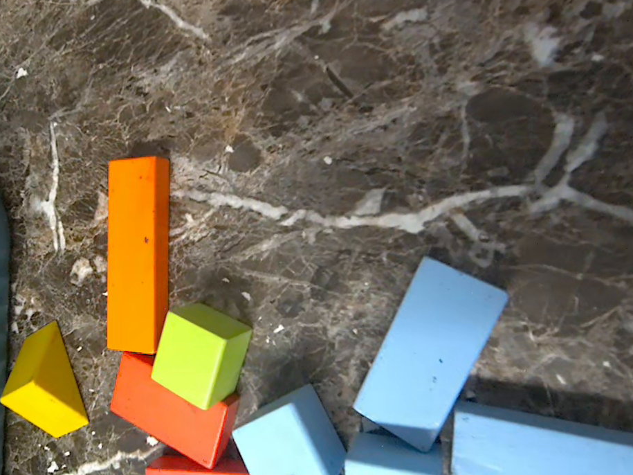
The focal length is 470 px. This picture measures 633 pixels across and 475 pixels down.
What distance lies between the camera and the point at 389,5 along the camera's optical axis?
0.201 m

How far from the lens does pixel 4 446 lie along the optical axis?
0.249 metres

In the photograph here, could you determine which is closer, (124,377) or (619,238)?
(619,238)

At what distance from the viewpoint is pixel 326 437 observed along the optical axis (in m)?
0.192

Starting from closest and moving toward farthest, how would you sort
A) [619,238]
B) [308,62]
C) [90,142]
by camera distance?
[619,238] < [308,62] < [90,142]

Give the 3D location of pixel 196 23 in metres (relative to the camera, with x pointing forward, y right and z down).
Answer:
(0.221, -0.059, -0.098)

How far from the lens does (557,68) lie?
189 mm

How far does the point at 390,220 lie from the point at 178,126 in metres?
0.108

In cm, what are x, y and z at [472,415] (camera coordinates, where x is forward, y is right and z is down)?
(18.1, 5.0, 5.7)

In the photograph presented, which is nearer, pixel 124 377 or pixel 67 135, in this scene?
pixel 124 377

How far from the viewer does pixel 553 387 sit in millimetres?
189

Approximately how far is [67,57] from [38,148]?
0.052 metres

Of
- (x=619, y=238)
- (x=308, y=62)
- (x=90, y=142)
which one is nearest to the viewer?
(x=619, y=238)

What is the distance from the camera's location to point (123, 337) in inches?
8.39

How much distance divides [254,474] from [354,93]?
14.9cm

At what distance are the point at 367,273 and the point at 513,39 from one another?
0.094 meters

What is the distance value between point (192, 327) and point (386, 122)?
111 millimetres

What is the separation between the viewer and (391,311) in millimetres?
201

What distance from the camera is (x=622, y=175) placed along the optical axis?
18.5 cm

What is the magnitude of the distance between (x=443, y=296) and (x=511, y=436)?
0.047 meters

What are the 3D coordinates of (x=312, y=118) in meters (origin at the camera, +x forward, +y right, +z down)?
(0.208, -0.004, -0.048)

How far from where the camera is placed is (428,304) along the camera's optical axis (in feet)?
0.603

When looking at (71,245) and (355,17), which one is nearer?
(355,17)
